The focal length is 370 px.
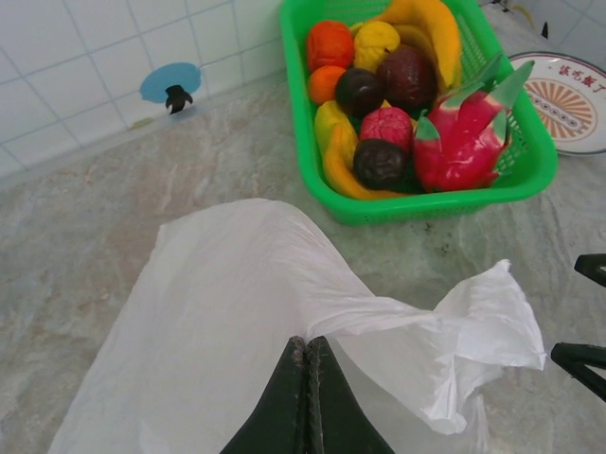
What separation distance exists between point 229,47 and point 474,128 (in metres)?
0.360

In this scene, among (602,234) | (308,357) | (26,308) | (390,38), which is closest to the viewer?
(308,357)

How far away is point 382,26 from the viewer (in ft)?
1.682

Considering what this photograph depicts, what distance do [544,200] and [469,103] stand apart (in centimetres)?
18.1

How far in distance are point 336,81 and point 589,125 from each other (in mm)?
359

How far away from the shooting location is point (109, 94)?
499 millimetres

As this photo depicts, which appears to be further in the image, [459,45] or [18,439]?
[459,45]

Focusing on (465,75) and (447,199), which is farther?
(465,75)

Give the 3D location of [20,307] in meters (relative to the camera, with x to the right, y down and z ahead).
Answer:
(-0.313, 0.088, 0.407)

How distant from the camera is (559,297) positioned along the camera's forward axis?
0.403m

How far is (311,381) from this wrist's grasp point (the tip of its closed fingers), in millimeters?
24

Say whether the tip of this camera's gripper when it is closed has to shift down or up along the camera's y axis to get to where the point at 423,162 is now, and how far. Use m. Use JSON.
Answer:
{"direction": "up", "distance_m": 0.103}

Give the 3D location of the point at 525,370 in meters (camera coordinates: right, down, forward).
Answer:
(0.225, 0.142, 0.369)

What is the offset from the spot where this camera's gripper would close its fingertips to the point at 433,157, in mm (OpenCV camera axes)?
(133, -106, 284)

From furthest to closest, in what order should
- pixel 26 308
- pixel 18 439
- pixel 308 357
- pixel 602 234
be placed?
pixel 602 234 > pixel 26 308 > pixel 18 439 > pixel 308 357

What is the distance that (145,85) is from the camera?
1.690ft

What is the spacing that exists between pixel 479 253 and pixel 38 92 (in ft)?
1.863

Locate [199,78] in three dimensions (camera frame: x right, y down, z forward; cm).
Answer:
(-15.3, -22.3, 55.0)

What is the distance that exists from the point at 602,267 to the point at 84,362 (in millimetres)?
479

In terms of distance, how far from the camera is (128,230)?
0.451 metres

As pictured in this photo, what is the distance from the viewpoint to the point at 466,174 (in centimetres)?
37.3

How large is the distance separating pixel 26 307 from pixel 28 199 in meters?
0.152

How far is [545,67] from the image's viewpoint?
1.831 feet

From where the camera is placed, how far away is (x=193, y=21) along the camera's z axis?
47.9cm

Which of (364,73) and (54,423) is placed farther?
(364,73)

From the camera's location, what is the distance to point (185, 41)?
1.619ft

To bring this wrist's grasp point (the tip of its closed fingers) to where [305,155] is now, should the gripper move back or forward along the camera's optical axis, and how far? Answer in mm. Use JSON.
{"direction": "forward", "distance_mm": 283}
